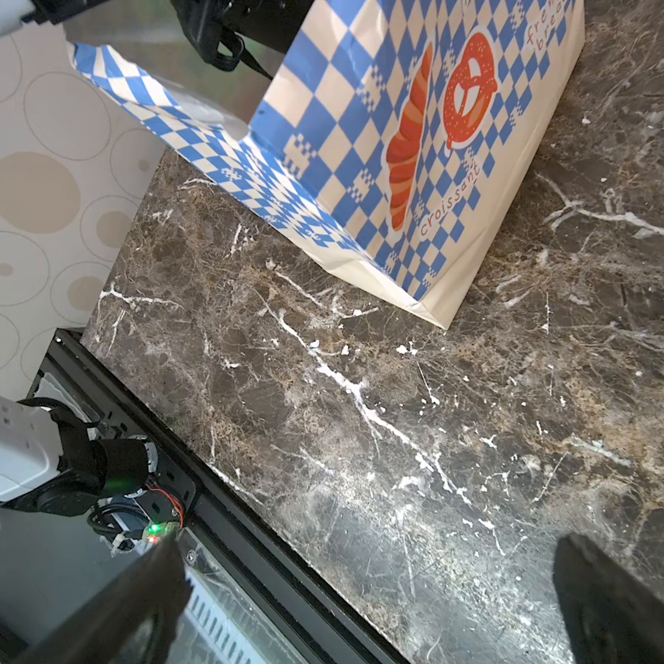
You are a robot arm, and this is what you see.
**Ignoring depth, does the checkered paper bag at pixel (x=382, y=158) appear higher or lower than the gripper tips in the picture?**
higher

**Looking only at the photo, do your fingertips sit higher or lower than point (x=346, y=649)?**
higher

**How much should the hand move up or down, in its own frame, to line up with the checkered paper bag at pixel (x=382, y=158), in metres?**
up 0.079 metres

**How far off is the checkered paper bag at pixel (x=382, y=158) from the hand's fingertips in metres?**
0.139 metres

